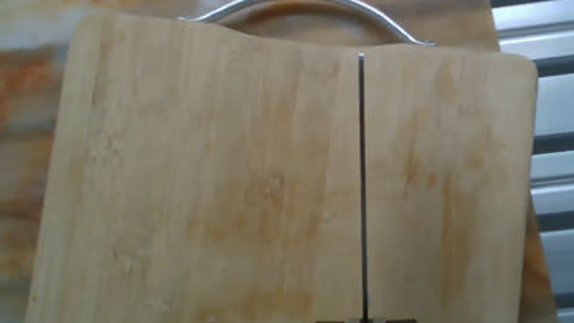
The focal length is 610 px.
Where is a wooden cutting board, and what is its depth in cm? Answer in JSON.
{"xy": [200, 253], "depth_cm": 29.9}
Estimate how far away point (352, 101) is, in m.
0.303
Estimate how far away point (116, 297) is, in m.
0.299
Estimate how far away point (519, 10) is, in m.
0.323
